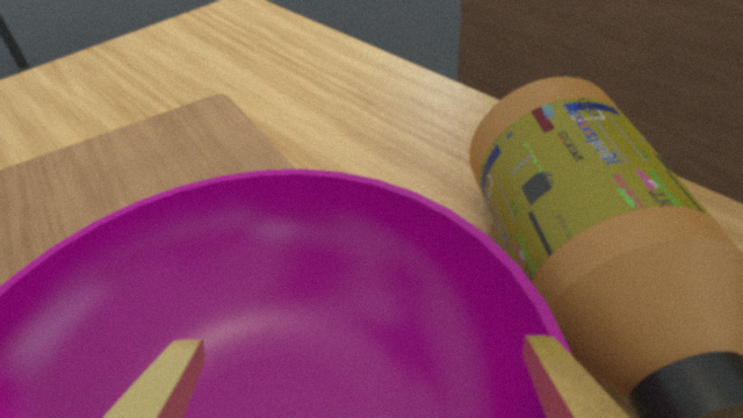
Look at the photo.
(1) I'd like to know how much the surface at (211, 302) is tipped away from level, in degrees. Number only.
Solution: 38
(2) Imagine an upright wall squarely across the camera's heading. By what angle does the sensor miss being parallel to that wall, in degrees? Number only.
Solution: 43
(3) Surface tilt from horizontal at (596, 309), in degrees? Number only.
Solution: 62
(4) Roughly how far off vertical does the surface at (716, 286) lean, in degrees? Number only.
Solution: 50
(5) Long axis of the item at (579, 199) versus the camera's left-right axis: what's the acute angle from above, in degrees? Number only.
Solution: 83
